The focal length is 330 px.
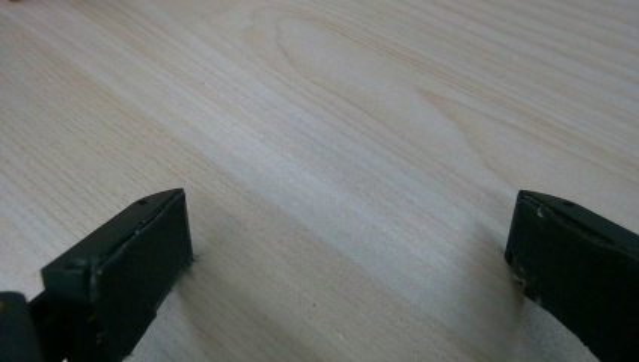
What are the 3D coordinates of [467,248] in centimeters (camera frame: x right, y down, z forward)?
(4.6, 2.1, 10.1)

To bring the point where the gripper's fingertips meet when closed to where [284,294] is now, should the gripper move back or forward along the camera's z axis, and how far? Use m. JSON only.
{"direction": "back", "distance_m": 0.018}

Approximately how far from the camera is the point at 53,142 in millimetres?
119

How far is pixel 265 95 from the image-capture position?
5.01 inches

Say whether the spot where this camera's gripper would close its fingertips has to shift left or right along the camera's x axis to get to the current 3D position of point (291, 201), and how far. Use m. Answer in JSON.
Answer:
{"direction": "left", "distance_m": 0.018}

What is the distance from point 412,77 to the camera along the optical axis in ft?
0.430

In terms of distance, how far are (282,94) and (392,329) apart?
3.56 inches

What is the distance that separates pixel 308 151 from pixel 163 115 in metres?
0.057

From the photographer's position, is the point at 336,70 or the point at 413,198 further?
the point at 336,70

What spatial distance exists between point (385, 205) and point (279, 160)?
1.54 inches

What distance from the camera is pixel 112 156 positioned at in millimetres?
116

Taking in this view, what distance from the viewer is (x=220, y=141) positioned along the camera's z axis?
0.118 m

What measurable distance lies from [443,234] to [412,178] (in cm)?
2.1

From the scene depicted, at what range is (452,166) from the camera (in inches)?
4.46

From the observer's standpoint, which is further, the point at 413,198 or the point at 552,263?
the point at 413,198

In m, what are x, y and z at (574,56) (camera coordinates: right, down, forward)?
(0.108, -0.052, 0.137)

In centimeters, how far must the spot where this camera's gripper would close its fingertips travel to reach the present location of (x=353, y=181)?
0.7

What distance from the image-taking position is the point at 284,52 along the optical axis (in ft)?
0.452

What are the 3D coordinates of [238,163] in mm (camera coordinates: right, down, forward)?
(-28, -6, 114)

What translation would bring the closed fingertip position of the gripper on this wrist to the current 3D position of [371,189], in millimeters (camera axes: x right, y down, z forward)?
(9, -4, -3)

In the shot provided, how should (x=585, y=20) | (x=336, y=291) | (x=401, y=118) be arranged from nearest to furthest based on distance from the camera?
(x=336, y=291) → (x=401, y=118) → (x=585, y=20)

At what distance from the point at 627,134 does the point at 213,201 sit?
15.0cm

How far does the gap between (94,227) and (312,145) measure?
76 millimetres

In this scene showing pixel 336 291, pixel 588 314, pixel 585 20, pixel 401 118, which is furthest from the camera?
pixel 585 20

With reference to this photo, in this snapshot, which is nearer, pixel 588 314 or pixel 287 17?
pixel 588 314

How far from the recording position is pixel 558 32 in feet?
0.469

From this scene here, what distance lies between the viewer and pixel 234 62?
0.135 metres
